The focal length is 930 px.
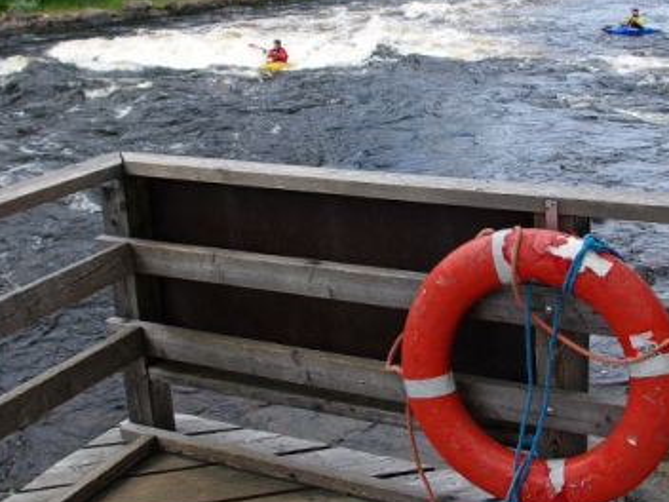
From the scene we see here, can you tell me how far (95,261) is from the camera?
2.88m

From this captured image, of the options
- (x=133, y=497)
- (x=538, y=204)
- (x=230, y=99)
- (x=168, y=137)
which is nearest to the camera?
(x=538, y=204)

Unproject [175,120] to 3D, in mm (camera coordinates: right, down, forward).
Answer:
(-2578, -2136, 15298)

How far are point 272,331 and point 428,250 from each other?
610 millimetres

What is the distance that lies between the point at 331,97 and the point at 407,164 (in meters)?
4.61

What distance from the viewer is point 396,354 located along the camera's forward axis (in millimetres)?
2734

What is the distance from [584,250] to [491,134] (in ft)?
39.8

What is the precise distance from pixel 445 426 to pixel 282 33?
74.7 feet

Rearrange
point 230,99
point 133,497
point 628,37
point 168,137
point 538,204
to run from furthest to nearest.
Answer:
point 628,37 → point 230,99 → point 168,137 → point 133,497 → point 538,204

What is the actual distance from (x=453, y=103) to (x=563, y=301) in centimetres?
1427

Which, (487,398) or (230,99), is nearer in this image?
(487,398)

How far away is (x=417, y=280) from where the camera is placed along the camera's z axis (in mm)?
2514

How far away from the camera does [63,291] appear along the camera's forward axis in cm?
280

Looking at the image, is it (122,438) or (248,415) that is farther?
(248,415)

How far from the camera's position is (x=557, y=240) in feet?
7.32

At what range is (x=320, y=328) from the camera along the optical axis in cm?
282

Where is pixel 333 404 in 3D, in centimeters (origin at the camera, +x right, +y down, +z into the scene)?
(0, 45, 281)

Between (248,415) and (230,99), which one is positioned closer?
(248,415)

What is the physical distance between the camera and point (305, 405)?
9.44ft

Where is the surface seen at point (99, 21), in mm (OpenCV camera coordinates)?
(-7414, -7279, 29688)

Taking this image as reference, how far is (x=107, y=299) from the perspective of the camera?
837cm

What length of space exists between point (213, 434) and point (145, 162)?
926 millimetres

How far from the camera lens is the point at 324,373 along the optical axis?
2775mm
